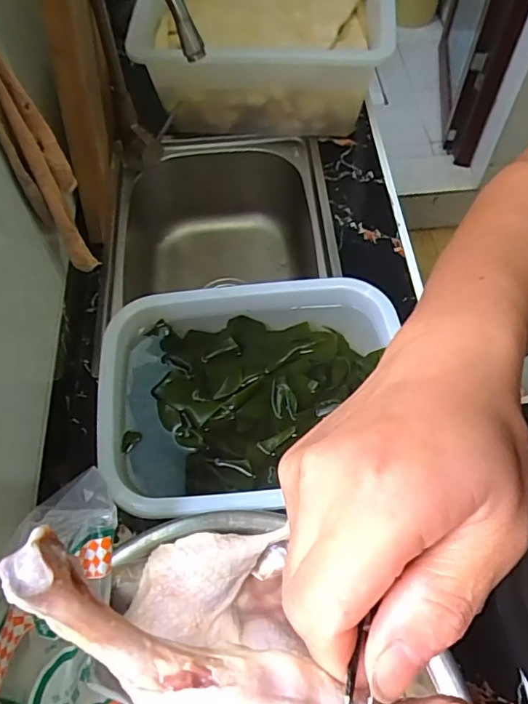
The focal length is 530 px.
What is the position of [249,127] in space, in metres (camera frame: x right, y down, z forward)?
(-0.024, -0.374, 0.912)

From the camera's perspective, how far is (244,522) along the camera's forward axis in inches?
17.88

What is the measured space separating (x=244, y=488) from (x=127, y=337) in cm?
21.3

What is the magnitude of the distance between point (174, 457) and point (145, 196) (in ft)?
2.028

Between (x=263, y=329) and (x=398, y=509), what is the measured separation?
0.498m

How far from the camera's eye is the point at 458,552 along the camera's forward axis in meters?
0.154

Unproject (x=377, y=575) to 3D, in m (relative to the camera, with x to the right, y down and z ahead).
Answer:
(0.032, 0.063, 0.144)

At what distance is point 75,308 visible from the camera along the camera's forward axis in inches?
27.18

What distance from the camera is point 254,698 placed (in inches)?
5.28

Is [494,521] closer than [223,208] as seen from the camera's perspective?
Yes

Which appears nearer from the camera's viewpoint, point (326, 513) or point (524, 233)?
point (326, 513)

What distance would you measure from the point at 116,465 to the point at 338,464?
14.92 inches

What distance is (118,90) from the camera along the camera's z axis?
778mm

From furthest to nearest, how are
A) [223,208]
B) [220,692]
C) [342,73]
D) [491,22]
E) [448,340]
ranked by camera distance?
[491,22] → [223,208] → [342,73] → [448,340] → [220,692]

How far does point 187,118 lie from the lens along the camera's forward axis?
882 mm

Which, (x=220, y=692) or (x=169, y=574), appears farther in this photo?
(x=169, y=574)

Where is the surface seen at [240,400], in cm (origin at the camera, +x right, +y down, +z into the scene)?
(-2.5, 5.1, 54.6)

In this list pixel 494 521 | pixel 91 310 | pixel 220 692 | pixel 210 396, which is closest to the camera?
pixel 220 692

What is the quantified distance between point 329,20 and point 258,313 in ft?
1.829

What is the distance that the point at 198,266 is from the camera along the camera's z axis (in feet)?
3.301

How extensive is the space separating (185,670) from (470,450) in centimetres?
10.3

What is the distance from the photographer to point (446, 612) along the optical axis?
0.478ft

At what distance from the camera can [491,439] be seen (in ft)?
0.531
